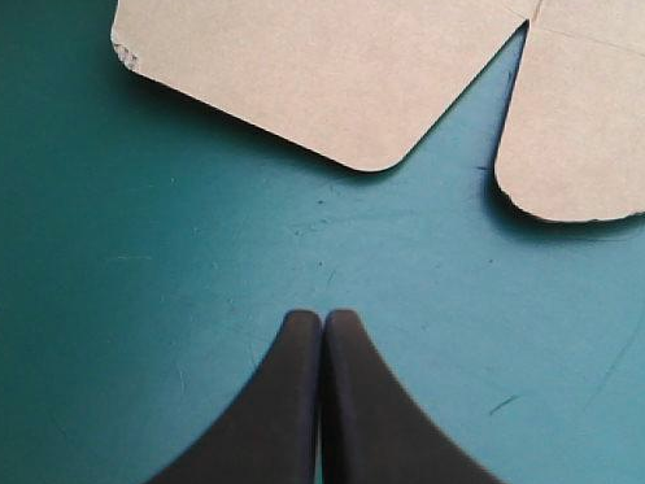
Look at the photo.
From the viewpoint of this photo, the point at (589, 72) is 10 inches away.
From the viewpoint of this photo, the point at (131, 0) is 10 inches away.
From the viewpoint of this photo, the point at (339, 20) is 10 inches away.
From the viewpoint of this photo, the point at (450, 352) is 9 inches away.
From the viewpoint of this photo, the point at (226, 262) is 9 inches away.
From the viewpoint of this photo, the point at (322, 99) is 10 inches away.
